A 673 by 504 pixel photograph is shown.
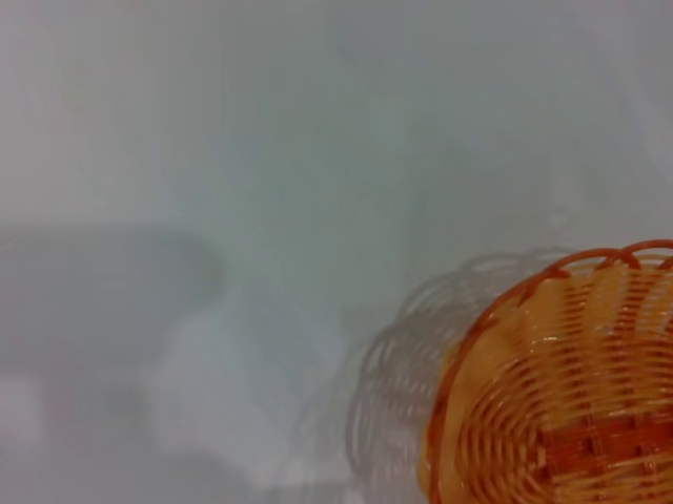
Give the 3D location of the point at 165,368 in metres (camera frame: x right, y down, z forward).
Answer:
(-0.060, 0.041, 0.234)

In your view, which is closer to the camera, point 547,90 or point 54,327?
point 54,327

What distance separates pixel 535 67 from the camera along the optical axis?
30.5 cm

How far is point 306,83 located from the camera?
0.911 ft

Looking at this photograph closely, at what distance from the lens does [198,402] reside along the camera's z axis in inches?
9.18

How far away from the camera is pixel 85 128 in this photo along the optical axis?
9.92 inches

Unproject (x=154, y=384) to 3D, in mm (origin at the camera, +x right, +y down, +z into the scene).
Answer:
(-63, 47, 232)

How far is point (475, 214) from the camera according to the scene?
0.279m

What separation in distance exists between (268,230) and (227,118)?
0.051m

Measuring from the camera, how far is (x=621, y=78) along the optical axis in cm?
31.5

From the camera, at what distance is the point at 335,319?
0.252 meters

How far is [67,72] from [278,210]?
9.9 centimetres

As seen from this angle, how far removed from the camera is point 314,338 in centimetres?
24.9

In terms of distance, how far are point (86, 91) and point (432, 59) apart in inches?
5.91

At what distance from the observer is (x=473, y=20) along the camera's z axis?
303 millimetres

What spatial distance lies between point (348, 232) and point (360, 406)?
70 millimetres

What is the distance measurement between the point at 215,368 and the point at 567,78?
0.212 metres

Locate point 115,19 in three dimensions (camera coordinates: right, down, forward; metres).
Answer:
(-0.088, -0.097, 0.266)

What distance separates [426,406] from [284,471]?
61mm
